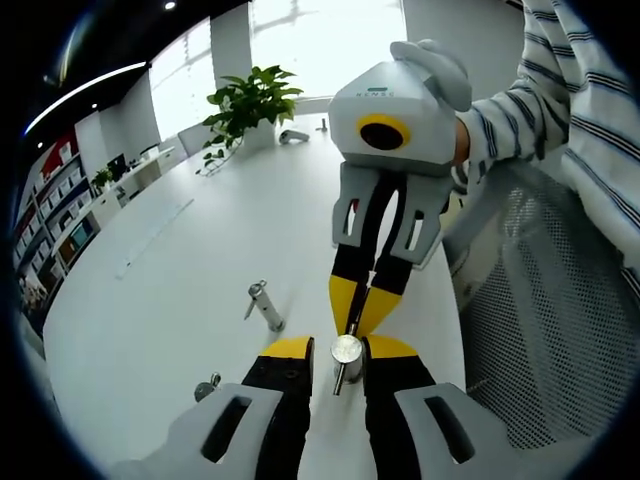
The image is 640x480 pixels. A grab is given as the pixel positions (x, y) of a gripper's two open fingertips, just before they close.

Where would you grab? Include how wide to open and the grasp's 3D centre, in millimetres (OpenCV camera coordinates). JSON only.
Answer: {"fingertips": [[246, 298], [289, 322]], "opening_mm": 54, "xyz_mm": [-62, 60, 179]}

